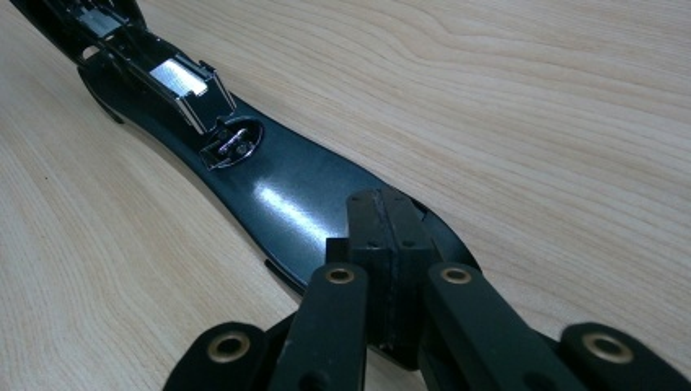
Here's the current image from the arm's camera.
Query: Find out if the spot at column 110, row 113 is farther than 28 cm from the camera
Yes or no?
Result: No
Query: nearer the camera? the spot at column 418, row 123 or the spot at column 369, row 188
Result: The spot at column 369, row 188
Query: Given 20 cm, is the spot at column 52, row 308 nearer the camera than that? Yes or no?
Result: Yes
Query: Calculate the distance from the spot at column 220, row 131 to the spot at column 163, row 142. Measure in centimetres.
Result: 3.2 cm
